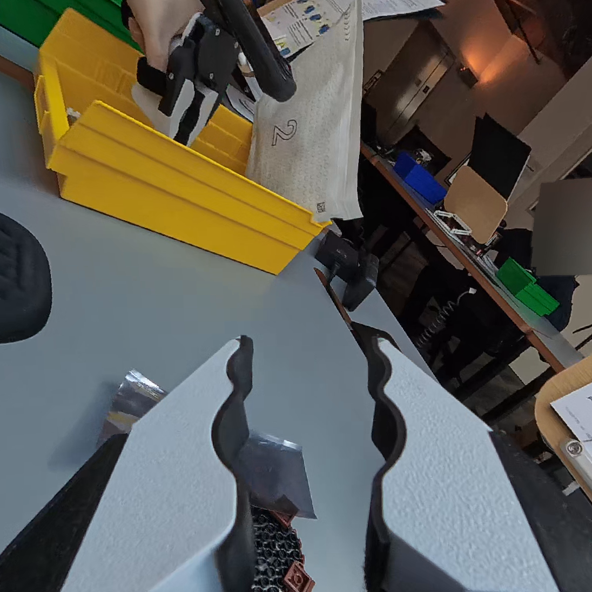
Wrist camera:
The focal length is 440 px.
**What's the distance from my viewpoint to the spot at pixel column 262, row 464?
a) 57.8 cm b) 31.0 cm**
b

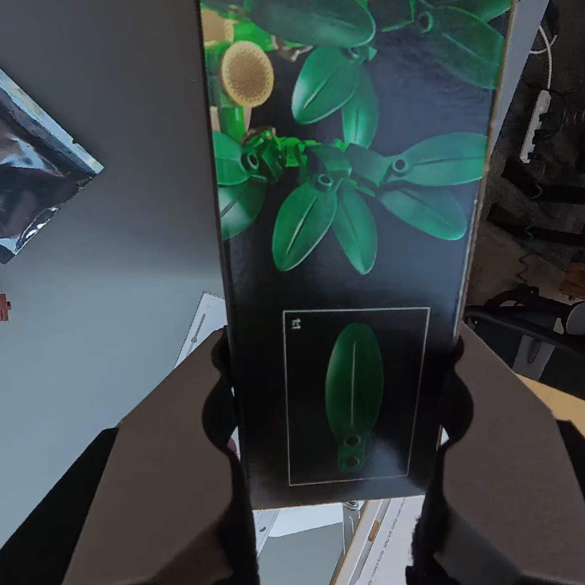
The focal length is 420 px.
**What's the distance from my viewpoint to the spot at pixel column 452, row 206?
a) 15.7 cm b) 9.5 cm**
b

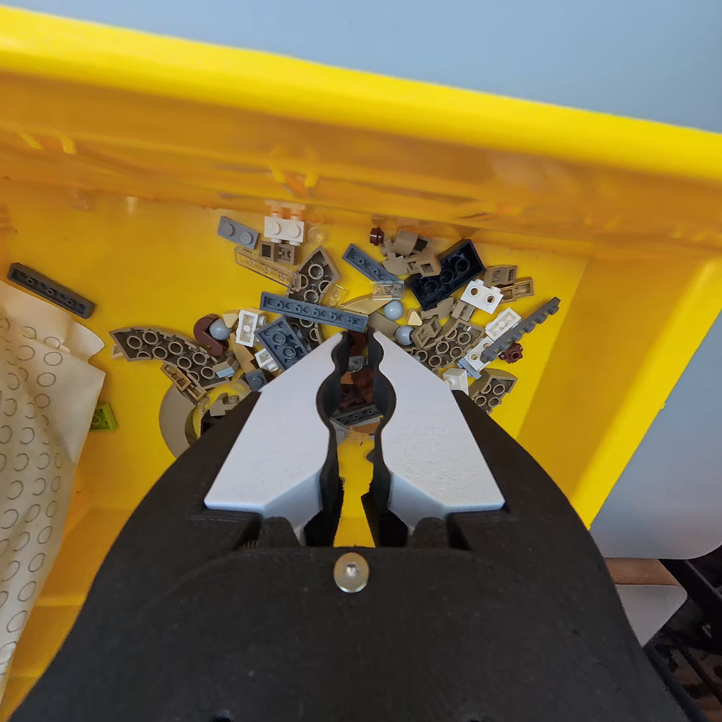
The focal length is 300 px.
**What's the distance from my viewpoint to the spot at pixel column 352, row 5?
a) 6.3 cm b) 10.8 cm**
b

